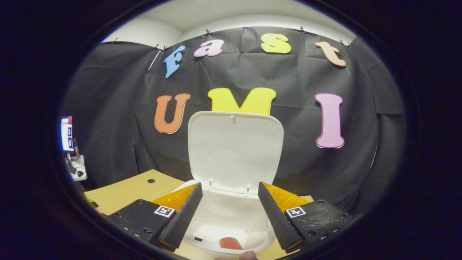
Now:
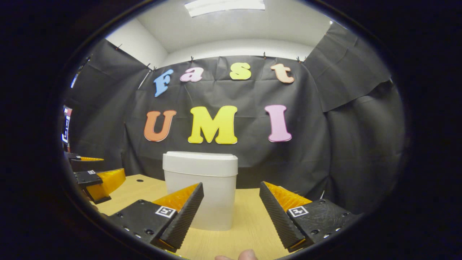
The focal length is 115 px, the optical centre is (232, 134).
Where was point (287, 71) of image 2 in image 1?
[336, 52]
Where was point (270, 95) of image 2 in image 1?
[321, 79]
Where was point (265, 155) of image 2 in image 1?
[308, 163]
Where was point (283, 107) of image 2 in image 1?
[339, 99]
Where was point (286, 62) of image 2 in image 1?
[331, 42]
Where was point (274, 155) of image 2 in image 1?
[318, 163]
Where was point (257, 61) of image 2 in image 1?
[295, 34]
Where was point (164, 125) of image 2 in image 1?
[175, 112]
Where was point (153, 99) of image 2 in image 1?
[163, 81]
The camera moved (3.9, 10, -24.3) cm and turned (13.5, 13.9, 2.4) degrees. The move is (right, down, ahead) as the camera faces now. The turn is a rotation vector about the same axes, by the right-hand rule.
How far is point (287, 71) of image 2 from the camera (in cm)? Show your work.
In image 1: (336, 52)
Lens distortion: too large to triangulate
Depth ≈ 80.6 cm
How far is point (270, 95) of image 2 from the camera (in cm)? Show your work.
In image 1: (321, 79)
Lens distortion: too large to triangulate
Depth ≈ 80.4 cm
